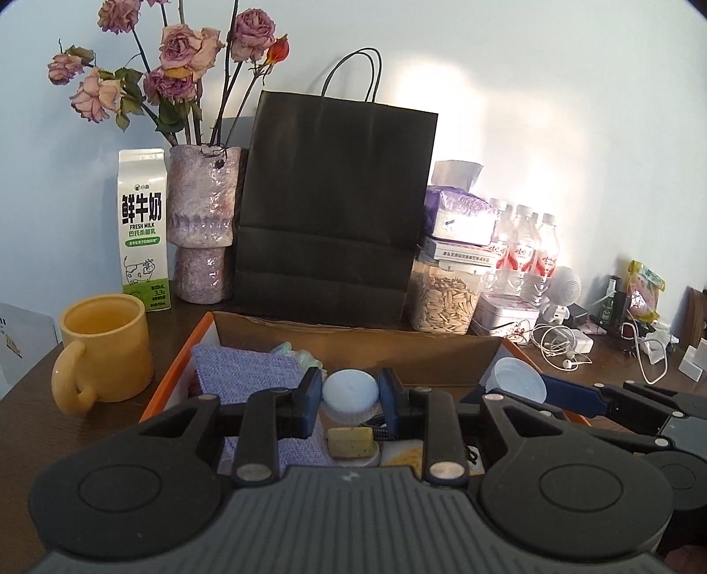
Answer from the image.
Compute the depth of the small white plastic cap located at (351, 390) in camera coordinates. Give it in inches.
5.0 in

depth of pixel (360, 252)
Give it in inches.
18.5 in

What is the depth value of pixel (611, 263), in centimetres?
62.7 cm

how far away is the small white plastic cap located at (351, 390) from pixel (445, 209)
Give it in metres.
0.362 m

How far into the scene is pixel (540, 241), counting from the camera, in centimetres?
55.8 cm

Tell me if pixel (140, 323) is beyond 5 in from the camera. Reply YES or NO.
YES

